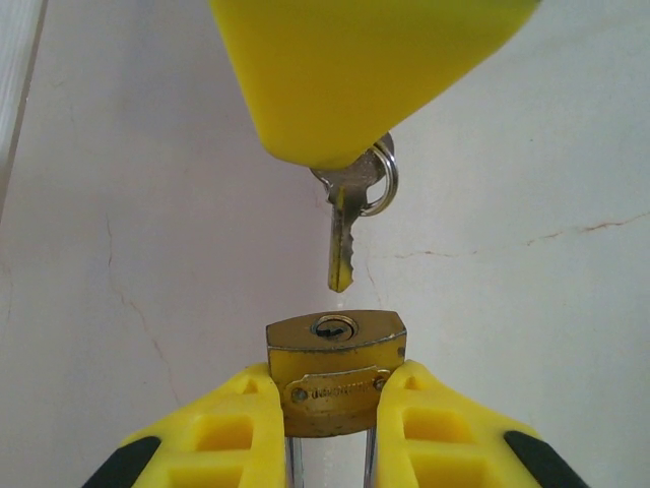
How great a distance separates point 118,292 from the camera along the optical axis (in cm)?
33.1

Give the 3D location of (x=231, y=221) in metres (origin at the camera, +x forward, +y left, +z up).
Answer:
(0.282, 0.067, 0.016)

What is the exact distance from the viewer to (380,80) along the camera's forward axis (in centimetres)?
4.9

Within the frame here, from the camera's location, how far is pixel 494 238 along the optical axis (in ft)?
0.634

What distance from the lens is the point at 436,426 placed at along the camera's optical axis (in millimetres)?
71

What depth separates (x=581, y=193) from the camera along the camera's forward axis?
0.178 metres

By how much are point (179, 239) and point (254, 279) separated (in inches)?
3.26

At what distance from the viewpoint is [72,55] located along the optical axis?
453 mm

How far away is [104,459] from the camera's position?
0.991ft

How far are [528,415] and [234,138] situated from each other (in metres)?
0.251

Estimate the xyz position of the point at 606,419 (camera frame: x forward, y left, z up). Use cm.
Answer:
(15.9, -11.3, -7.1)

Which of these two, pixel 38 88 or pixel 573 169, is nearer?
pixel 573 169

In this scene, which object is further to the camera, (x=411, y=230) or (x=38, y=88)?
(x=38, y=88)

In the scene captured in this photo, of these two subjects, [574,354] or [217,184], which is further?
[217,184]

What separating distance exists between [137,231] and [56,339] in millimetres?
137

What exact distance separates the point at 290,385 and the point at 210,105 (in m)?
0.286

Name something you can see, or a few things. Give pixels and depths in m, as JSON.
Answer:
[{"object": "desk", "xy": [152, 203], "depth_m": 0.330}, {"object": "key", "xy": [343, 239], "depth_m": 0.086}, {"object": "brass padlock", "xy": [335, 351], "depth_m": 0.079}]

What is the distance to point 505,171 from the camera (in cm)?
19.7
